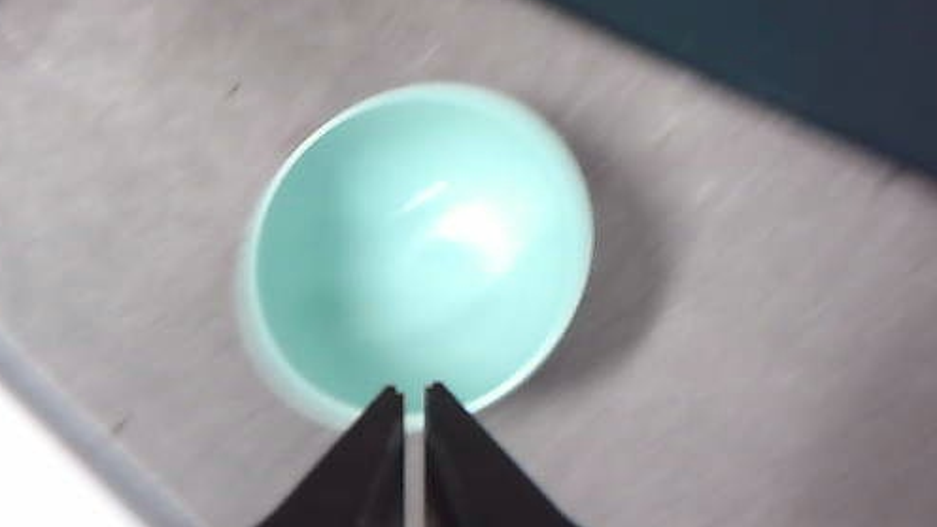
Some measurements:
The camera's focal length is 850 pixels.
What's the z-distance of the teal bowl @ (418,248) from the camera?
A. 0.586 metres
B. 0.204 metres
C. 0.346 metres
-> C
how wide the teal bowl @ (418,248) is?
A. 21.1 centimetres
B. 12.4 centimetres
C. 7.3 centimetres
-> B
